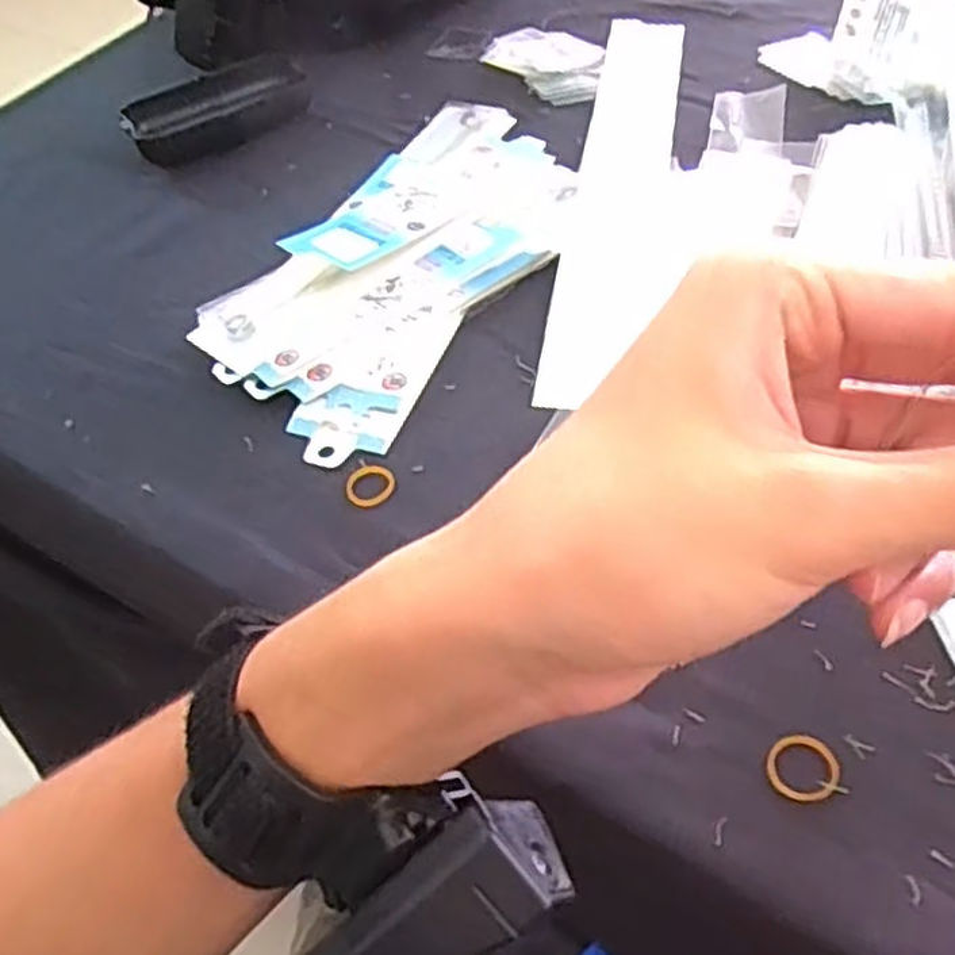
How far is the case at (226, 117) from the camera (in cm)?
55.0
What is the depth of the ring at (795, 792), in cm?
28.1
